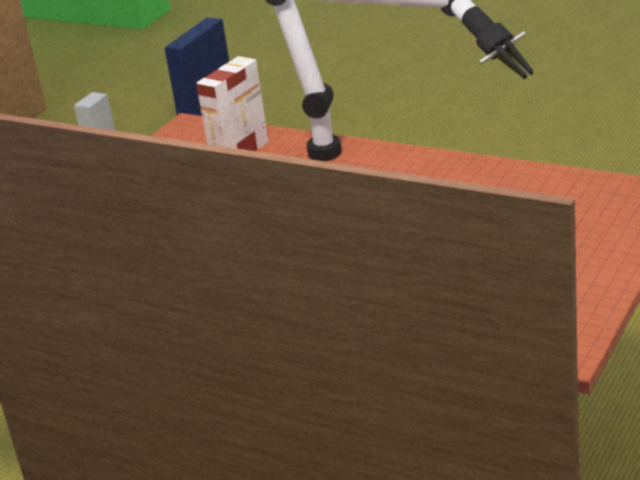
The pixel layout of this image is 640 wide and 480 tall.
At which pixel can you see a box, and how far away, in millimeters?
[233, 106], 3061 millimeters

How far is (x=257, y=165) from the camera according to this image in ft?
7.342

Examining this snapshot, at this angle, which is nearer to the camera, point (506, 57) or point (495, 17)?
point (506, 57)

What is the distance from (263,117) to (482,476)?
1161 millimetres

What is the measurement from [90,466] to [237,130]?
2.764 ft

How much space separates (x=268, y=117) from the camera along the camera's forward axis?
4.811 metres

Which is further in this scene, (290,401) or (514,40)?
(514,40)

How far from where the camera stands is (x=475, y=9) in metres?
3.019

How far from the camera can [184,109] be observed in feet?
14.563

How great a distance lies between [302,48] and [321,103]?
0.136 m

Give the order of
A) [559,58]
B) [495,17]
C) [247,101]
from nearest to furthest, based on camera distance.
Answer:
[247,101], [559,58], [495,17]

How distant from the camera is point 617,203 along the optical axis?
9.095ft

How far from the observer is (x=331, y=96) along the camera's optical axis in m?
3.046

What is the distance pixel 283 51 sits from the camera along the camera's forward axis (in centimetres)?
532.2

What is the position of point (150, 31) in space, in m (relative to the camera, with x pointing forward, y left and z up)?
(5.679, 0.733, 0.901)

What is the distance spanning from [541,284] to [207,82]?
46.93 inches

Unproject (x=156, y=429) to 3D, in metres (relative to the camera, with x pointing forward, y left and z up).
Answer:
(2.751, 0.342, -0.397)

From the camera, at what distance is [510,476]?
2.330 m
